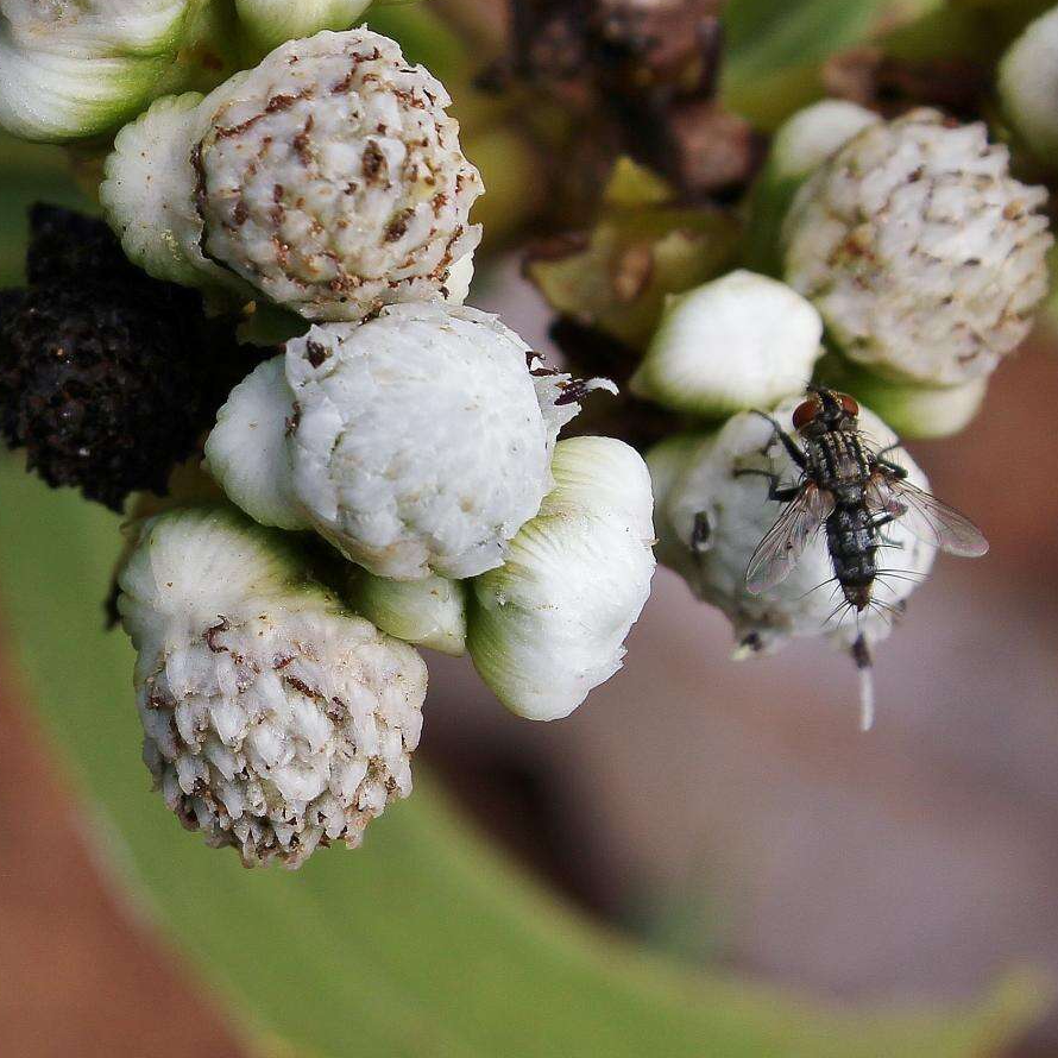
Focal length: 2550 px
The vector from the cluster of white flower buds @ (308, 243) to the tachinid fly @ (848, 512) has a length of two centimetres.
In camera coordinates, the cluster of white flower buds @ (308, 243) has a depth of seven centimetres.
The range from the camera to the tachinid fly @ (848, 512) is eight centimetres.
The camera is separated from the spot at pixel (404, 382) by seven centimetres.
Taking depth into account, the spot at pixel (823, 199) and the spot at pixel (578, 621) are two centimetres apart.
